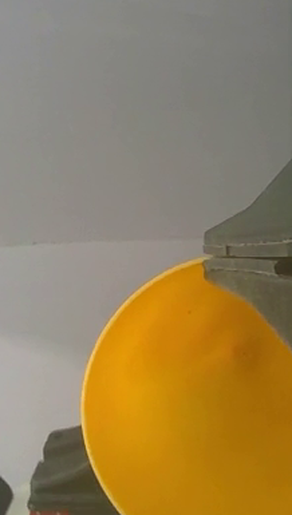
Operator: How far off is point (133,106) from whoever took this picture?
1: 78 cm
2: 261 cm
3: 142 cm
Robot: 1: 78 cm
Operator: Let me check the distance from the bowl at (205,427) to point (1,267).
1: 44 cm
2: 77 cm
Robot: 2: 77 cm
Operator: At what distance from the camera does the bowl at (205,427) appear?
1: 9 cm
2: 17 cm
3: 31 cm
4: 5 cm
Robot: 2: 17 cm
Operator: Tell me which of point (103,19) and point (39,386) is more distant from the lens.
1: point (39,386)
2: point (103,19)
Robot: 1: point (39,386)
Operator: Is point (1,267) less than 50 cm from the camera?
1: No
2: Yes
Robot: 1: No
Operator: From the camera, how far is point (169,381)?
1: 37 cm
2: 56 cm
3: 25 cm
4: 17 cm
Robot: 4: 17 cm
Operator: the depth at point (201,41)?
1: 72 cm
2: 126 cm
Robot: 1: 72 cm
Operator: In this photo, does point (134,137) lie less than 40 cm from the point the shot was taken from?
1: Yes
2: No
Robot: 2: No
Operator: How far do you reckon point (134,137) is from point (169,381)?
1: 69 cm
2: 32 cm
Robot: 1: 69 cm
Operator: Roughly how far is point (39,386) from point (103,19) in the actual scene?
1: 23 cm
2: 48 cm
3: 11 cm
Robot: 2: 48 cm
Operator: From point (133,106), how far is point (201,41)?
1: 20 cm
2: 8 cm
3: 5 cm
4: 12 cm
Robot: 4: 12 cm
